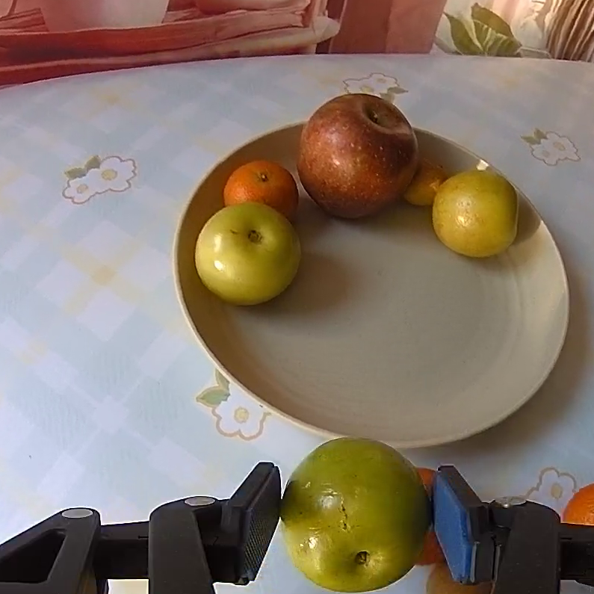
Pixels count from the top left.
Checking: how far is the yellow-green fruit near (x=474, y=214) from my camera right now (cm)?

about 27.1 centimetres

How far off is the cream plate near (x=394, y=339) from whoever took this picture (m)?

about 0.267 metres

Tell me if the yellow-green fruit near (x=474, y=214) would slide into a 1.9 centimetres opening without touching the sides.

no

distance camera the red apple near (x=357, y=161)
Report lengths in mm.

about 254 millimetres

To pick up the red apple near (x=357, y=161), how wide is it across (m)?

about 0.058 metres

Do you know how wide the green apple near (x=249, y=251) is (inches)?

about 1.8 inches

